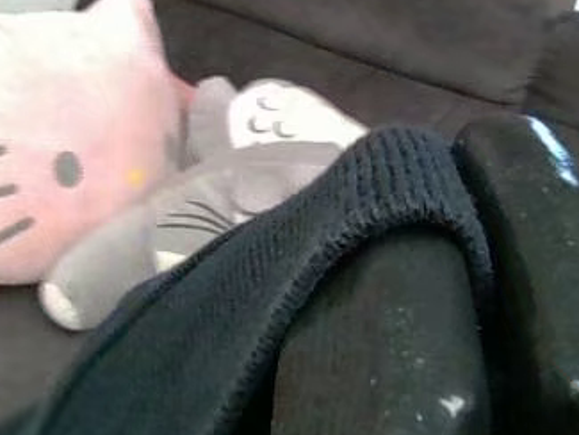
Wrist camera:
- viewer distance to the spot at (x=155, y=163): 91.1 cm
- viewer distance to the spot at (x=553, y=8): 110.2 cm
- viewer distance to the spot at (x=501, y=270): 6.6 cm
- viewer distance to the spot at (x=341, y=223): 6.7 cm
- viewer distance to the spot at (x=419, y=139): 8.0 cm
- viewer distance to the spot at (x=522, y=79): 106.8 cm
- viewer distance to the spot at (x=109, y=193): 84.9 cm
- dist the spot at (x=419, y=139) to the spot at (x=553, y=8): 114.8 cm
